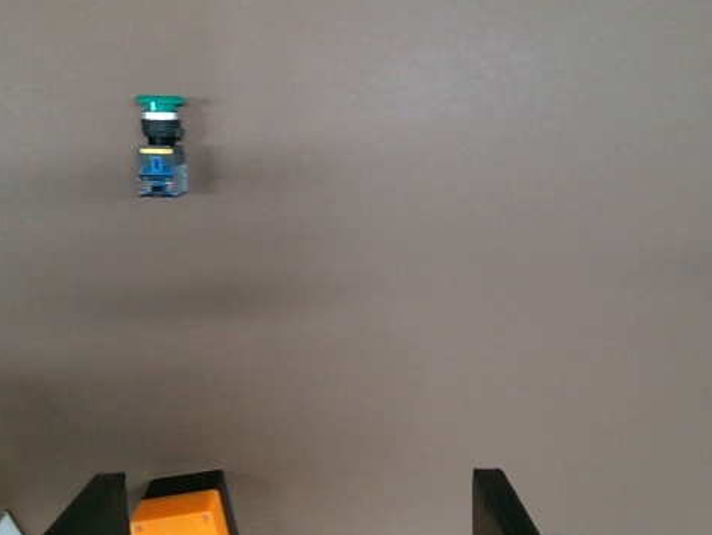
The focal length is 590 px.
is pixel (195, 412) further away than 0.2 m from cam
Yep
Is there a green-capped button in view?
Yep
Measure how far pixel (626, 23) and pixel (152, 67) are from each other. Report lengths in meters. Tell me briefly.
0.381 m or so.
